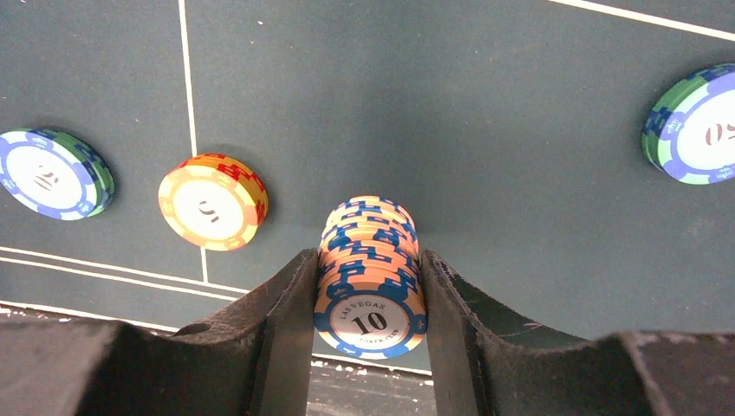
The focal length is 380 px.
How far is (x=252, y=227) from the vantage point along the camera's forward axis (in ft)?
0.498

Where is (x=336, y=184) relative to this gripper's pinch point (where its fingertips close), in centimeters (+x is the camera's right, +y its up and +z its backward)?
(-1.4, 3.8, -0.6)

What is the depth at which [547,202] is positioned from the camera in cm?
15.3

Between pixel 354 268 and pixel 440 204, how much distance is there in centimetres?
5.3

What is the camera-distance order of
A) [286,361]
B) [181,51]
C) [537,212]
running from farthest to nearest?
[537,212] → [181,51] → [286,361]

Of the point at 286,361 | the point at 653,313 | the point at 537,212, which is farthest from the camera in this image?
the point at 653,313

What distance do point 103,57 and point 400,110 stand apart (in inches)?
4.21

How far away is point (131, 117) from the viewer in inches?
5.66

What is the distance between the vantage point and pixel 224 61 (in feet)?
0.428

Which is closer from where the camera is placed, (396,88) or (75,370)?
(75,370)

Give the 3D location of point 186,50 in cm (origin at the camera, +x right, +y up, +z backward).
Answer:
(-6.5, 5.6, -12.9)

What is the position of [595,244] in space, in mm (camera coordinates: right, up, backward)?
(96, -14, -163)

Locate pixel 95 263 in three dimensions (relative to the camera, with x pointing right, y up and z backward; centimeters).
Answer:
(-14.0, -2.6, -18.7)

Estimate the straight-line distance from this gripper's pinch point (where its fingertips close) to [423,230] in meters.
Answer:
0.034

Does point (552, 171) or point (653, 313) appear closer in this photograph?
point (552, 171)

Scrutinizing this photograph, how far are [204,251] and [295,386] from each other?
4.17 inches

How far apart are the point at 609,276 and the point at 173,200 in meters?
0.192

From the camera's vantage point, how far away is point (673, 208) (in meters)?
0.151

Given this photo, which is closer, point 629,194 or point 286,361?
point 286,361

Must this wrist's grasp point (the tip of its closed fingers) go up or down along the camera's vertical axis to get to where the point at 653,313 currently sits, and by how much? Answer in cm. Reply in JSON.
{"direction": "down", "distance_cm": 2.3}

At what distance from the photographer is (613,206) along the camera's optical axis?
152 mm

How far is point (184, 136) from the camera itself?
0.147 m

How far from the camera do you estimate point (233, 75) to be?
133mm

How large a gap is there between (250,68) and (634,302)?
200mm

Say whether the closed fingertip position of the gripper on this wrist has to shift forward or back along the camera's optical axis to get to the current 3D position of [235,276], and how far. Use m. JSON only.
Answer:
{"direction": "forward", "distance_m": 0.038}

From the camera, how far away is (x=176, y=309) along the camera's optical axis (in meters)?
0.202

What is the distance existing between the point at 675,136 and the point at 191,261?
0.205 metres
